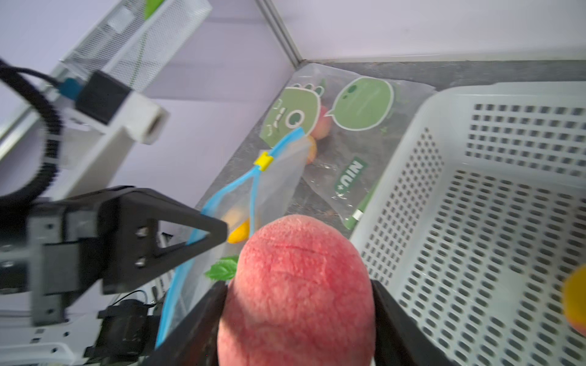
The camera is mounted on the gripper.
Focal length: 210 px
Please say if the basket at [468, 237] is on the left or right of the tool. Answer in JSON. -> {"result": "right"}
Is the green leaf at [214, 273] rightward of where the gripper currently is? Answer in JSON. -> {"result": false}
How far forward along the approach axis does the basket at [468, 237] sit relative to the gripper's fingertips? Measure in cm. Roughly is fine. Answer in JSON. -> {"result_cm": 14}
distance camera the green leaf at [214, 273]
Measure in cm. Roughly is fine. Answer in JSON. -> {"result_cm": 13}
